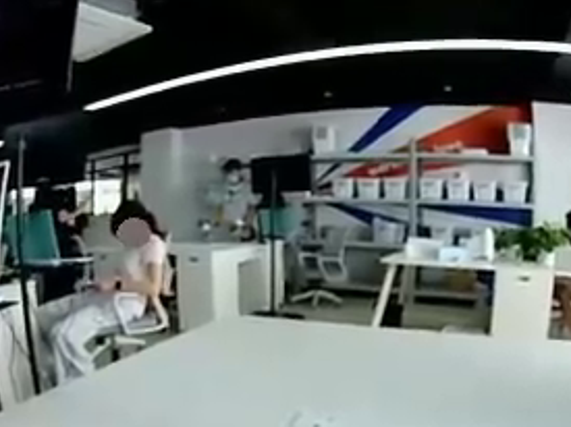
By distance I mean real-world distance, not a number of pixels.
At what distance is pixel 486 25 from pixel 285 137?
10.624ft

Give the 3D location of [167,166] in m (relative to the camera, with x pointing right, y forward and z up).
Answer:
(-1.661, 6.109, 0.702)

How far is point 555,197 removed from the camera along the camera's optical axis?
4576 millimetres

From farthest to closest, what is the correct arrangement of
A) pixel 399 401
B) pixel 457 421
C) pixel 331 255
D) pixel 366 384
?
pixel 331 255, pixel 366 384, pixel 399 401, pixel 457 421

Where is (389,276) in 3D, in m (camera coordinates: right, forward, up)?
(0.820, 3.381, -0.483)

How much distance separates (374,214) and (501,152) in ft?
6.136

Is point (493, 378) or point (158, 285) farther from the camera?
point (158, 285)

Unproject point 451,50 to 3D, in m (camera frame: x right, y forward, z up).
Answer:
(1.846, 4.544, 1.926)

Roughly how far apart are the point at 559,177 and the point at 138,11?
4.767 metres

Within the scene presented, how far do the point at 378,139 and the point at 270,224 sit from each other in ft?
7.150

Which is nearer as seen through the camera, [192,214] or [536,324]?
[536,324]

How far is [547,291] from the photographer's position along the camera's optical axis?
258.2cm

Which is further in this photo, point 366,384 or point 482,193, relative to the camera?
point 482,193

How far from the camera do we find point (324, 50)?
12.967 feet

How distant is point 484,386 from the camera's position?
2.265 ft

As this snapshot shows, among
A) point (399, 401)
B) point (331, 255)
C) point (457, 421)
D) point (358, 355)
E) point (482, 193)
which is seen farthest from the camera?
point (331, 255)

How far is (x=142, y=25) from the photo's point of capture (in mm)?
3187

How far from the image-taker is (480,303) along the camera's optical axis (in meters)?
4.149

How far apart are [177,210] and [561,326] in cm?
501.2

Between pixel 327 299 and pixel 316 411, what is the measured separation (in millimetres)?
4697

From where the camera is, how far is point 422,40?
3592 mm

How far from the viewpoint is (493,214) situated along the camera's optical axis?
4.973 metres

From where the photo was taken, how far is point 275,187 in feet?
15.128
